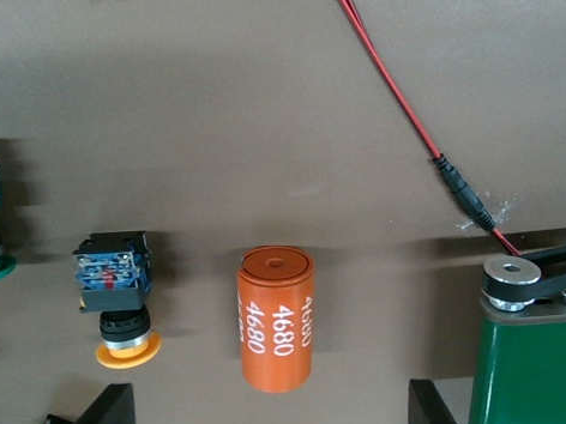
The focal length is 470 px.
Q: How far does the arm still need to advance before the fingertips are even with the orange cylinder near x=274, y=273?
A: 3.9in from the fingertips.
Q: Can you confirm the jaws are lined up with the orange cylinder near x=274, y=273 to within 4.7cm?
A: Yes
